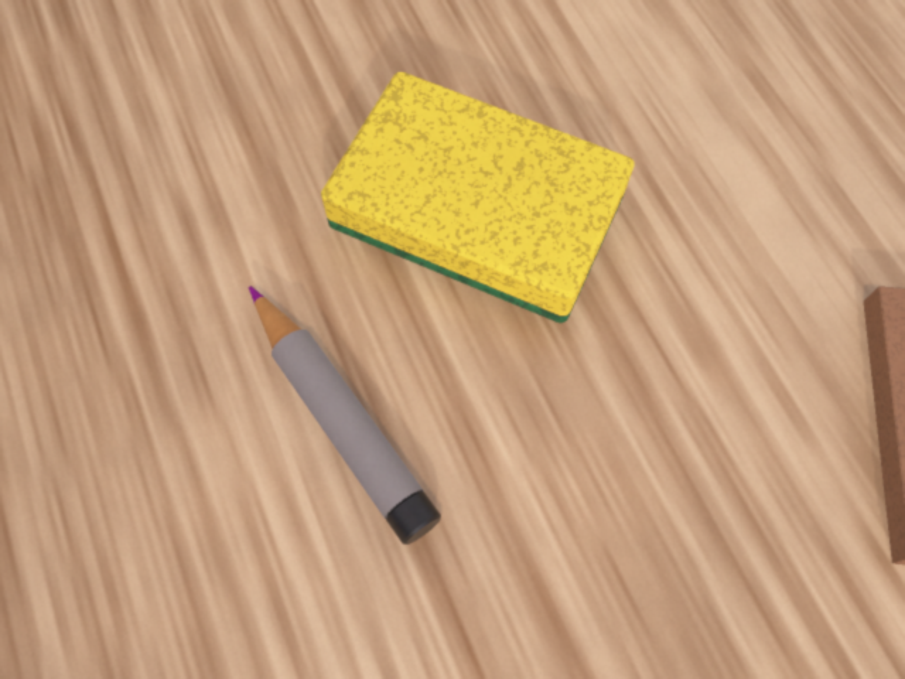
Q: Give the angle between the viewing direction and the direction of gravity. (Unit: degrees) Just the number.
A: 23
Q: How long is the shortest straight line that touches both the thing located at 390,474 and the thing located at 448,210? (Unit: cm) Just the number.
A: 4.2
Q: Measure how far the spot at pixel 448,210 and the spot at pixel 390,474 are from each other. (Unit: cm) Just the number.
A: 10.4
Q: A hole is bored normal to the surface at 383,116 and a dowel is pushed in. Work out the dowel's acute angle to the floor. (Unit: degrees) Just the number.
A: 90
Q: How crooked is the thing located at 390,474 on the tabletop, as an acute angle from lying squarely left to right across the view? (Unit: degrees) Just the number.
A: 54
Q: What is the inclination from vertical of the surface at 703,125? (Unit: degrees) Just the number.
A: 90
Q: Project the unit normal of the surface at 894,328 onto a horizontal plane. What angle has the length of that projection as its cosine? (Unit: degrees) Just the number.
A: 90
